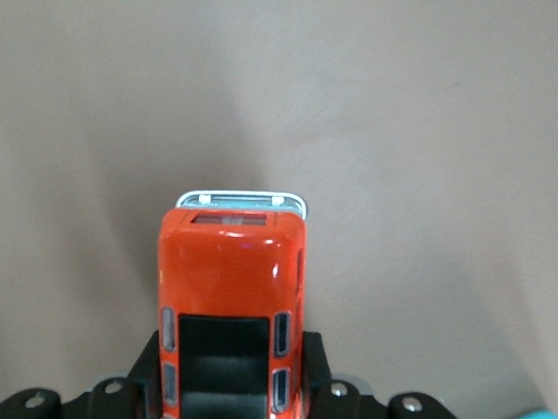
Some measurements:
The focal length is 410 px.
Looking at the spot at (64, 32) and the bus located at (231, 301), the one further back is the spot at (64, 32).
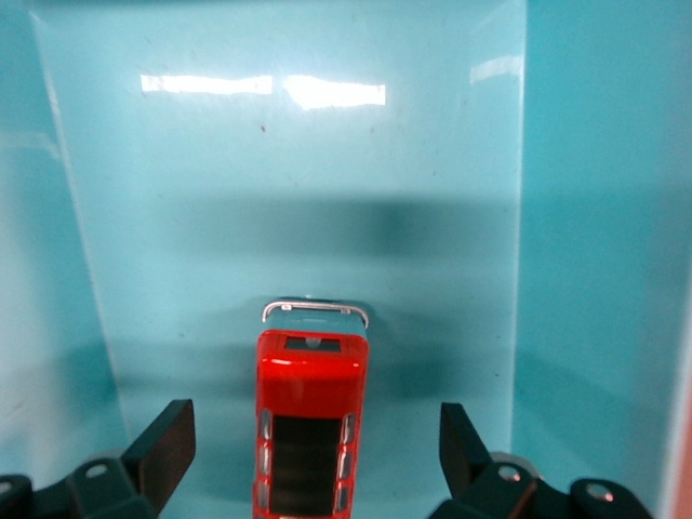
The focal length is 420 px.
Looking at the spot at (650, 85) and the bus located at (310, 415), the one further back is the bus located at (310, 415).
